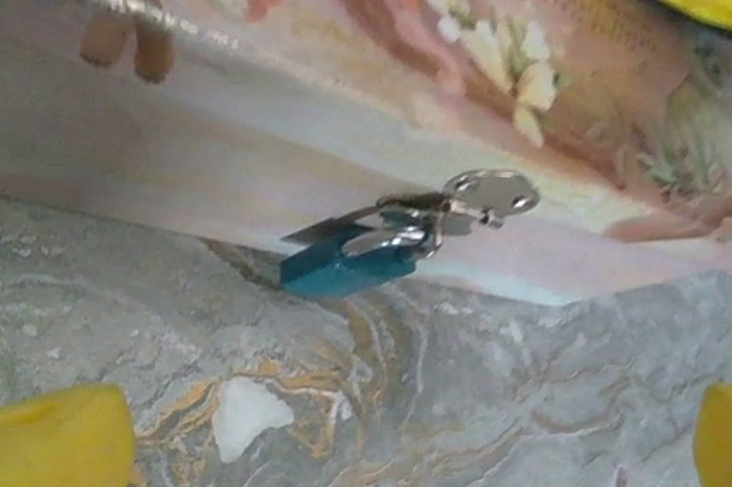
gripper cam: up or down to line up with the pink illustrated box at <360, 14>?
Up
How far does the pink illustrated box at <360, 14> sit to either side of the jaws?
0.8 cm left
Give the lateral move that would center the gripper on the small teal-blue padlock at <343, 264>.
1.3 cm left
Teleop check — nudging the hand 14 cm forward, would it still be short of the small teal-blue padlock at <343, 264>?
No
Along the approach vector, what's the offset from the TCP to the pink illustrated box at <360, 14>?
4.3 cm
